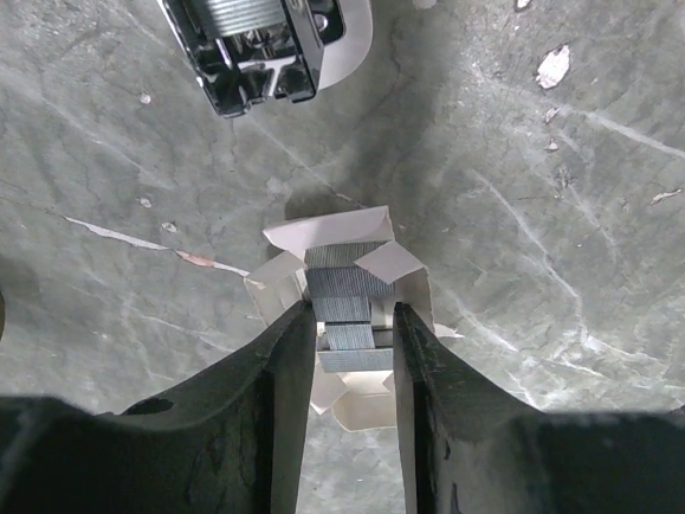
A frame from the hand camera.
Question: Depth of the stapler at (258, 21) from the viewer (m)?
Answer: 0.07 m.

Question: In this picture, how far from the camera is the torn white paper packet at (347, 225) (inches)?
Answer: 5 in from the camera.

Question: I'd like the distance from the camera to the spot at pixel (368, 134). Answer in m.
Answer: Depth: 0.11 m.

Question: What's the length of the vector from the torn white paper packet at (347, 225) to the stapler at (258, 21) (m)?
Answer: It's about 0.07 m.

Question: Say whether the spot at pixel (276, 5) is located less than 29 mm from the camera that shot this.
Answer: No.

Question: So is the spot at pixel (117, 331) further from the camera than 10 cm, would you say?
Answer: Yes.

